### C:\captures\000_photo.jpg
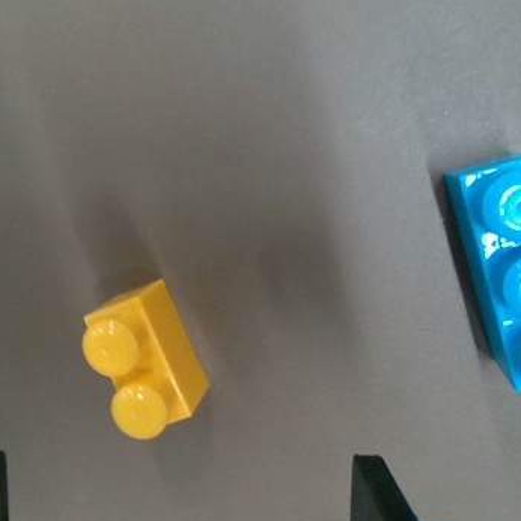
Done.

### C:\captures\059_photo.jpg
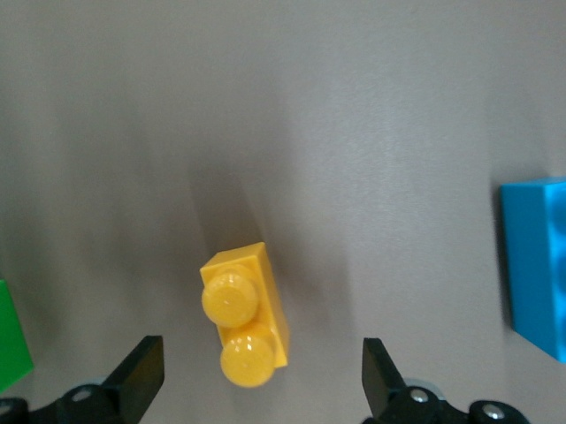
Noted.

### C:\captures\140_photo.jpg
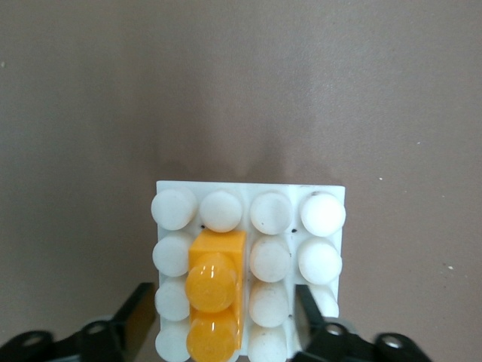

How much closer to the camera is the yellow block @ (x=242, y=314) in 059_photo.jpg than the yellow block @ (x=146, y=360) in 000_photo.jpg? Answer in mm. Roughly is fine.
111 mm
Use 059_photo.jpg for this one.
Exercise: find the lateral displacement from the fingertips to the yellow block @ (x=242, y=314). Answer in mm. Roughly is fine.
9 mm to the left
